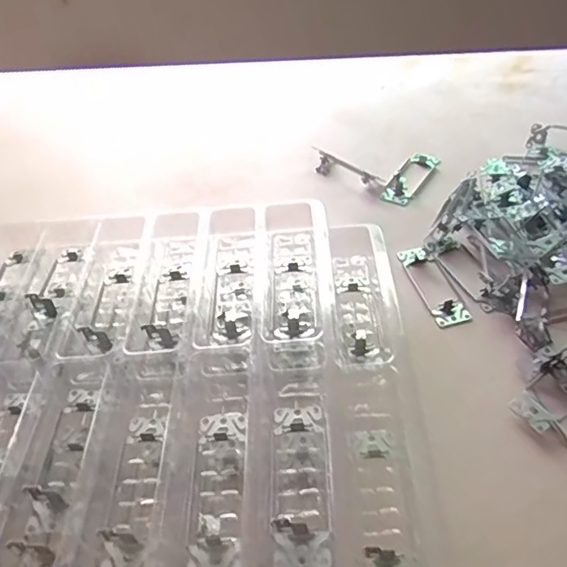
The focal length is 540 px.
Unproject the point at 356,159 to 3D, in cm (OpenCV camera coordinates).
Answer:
(9.3, -15.8, 68.8)

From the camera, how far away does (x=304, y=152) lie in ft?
2.285

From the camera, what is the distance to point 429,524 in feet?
1.190

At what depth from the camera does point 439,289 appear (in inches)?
20.71

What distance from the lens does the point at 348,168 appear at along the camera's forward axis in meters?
0.668

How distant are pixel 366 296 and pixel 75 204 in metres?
0.442

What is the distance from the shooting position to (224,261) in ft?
1.621

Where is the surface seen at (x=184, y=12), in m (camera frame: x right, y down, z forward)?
(-0.263, -0.722, 1.437)

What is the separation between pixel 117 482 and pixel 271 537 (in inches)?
4.42

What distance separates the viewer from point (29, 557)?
1.075 feet

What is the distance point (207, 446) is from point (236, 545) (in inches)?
2.72

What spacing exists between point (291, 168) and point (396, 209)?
151 mm

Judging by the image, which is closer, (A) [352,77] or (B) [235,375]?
(B) [235,375]

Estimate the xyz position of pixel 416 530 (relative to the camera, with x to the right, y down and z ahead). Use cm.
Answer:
(8.8, 16.3, 35.6)

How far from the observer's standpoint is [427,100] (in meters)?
0.785

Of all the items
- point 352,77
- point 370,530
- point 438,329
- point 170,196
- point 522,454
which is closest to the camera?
point 370,530

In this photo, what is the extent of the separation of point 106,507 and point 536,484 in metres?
0.299

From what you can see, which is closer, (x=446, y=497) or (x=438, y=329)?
(x=446, y=497)

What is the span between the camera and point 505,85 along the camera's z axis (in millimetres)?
792

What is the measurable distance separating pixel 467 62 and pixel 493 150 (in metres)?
0.279

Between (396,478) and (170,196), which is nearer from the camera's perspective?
(396,478)

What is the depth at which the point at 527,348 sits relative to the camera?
45.4cm

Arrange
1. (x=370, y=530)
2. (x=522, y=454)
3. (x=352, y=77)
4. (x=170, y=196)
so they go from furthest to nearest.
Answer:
(x=352, y=77) > (x=170, y=196) > (x=522, y=454) > (x=370, y=530)
